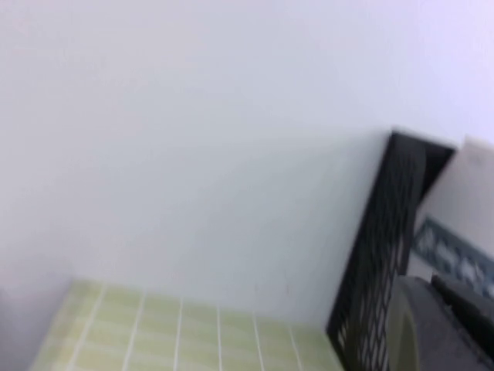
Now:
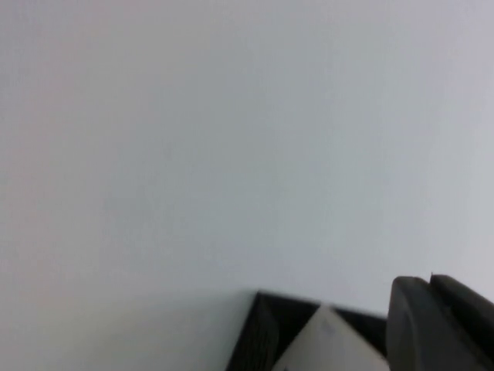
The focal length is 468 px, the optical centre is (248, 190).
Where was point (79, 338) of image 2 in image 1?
[212, 158]
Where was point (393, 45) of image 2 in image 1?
out of view
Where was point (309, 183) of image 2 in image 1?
out of view
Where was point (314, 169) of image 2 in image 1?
out of view
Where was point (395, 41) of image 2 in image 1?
out of view
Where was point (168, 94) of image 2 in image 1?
out of view
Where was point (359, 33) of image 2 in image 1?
out of view
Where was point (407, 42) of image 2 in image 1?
out of view
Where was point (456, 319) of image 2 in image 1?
on the gripper
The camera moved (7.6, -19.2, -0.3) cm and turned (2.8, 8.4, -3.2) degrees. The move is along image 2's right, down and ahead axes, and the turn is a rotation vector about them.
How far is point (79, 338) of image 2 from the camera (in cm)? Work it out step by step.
Same point in image 1: (212, 158)
Lens distortion: small
Corrected for the turn = (212, 158) rotated by (-2.8, -8.4, 3.2) degrees = (143, 177)
Parallax in y = 177 − 338 = -161 px
Pixels from centre = 177 − 190 = -13 px
Depth = (focal length × move down − pixels from centre × move ahead) ÷ parallax = (468 × (-19.2) − (-13) × (-0.3)) ÷ (-161) = (-8985.6 − 3.9) ÷ (-161) = -8989.5 ÷ (-161) = 55.8 cm
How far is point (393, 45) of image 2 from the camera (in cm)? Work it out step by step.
Same point in image 1: out of view, so can't triangulate
Estimated depth ≈ 56.2 cm
